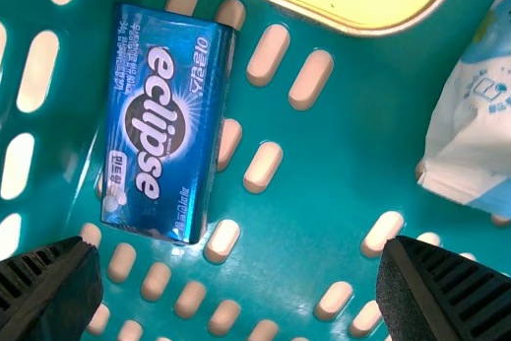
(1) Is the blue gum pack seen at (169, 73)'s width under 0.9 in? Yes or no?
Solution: No
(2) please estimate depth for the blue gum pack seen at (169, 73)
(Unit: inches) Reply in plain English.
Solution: 5.0 in.
